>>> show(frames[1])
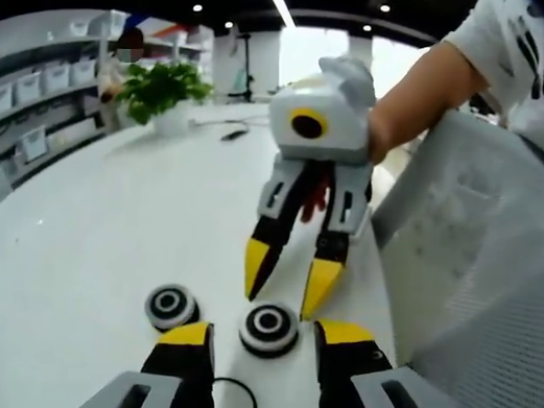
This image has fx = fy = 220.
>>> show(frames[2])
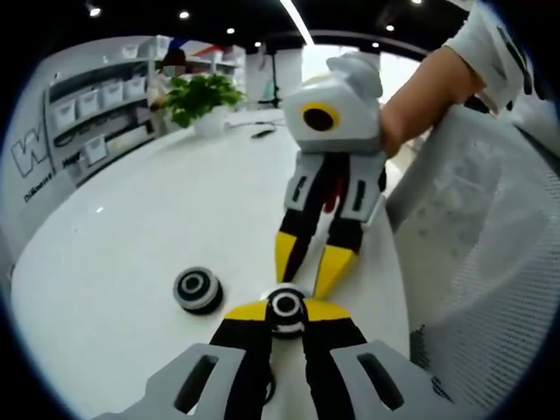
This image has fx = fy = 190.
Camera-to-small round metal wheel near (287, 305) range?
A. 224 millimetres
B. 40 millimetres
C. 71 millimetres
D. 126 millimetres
D.

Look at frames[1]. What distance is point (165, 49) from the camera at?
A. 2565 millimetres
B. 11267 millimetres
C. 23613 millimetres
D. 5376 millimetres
A.

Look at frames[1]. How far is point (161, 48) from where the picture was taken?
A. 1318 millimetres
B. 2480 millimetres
B.

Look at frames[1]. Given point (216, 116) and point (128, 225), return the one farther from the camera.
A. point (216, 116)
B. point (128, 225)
A.

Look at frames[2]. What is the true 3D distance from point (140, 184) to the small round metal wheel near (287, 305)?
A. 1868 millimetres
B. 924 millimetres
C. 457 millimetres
C.

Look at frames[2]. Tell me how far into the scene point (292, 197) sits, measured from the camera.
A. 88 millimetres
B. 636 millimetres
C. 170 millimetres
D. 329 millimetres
C.

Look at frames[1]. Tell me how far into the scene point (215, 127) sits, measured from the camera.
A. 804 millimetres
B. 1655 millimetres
A.

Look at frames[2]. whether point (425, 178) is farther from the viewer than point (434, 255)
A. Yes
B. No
B.

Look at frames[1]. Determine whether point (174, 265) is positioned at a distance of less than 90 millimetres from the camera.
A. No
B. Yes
A.

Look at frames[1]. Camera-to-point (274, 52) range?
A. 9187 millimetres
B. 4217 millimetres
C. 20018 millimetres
B.

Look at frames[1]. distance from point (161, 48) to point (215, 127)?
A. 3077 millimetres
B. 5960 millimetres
A.

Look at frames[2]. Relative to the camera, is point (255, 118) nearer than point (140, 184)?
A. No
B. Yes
A.

